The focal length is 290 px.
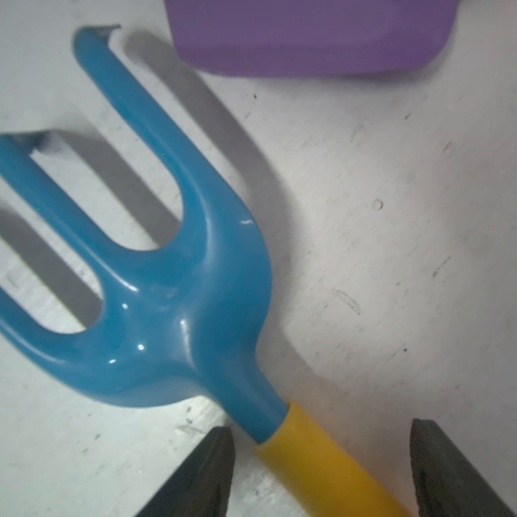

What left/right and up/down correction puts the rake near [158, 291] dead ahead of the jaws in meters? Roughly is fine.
left 0.04 meters, then up 0.05 meters
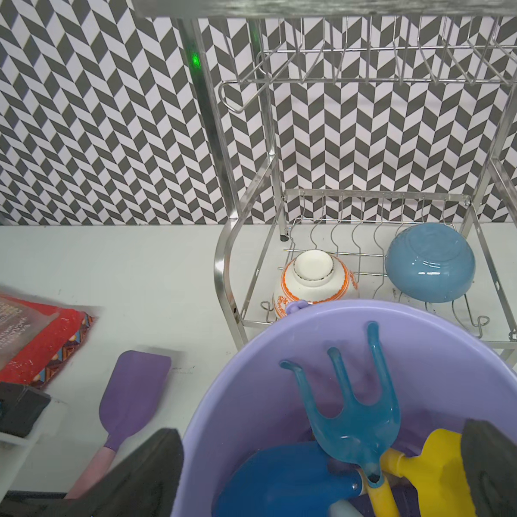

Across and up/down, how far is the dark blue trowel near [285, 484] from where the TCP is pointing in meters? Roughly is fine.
left 0.01 meters, then down 0.13 meters
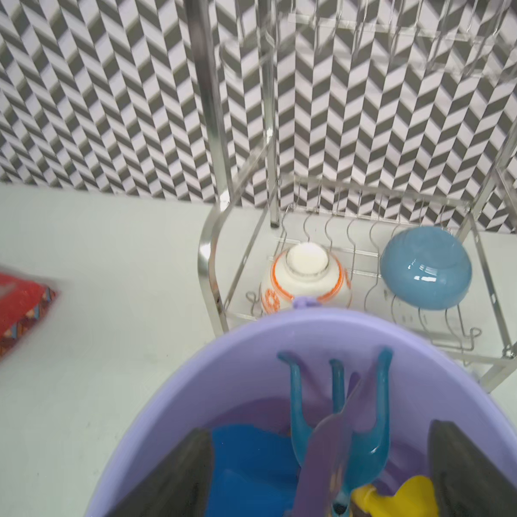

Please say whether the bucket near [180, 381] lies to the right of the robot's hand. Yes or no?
no
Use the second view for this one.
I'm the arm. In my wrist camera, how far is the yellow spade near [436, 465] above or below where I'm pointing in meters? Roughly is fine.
down 0.13 meters
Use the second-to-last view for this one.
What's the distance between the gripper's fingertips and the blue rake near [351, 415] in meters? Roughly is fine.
about 0.15 meters
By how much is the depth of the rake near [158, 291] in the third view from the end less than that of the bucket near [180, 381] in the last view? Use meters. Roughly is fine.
0.07 meters
